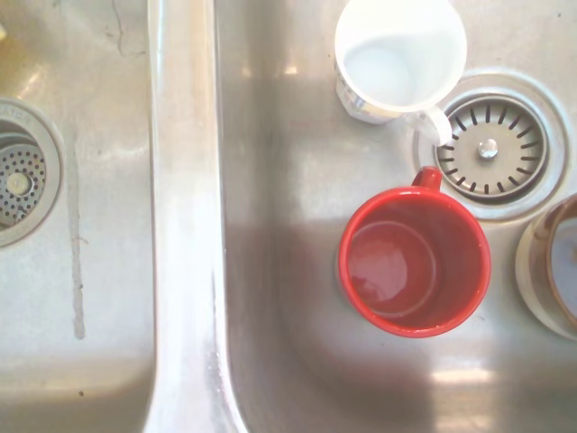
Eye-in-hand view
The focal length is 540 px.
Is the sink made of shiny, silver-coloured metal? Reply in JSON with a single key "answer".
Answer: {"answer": "yes"}
Estimate the camera's range to the white mug near 401,58.
Answer: 41.1 centimetres
distance from the red mug near 415,261 to the white mug near 401,58?
Answer: 15.5 centimetres
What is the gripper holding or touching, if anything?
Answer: Nothing that can be seen.
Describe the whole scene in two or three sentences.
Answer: This is a view from above of a metal sink with two basins and a divider between them. The right basin holds a few cups or mugs near a strainer. The left basin has its own drain and some stains, and no cups can be seen in it.
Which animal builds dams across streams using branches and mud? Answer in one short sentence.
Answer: Beavers build dams from branches and mud.
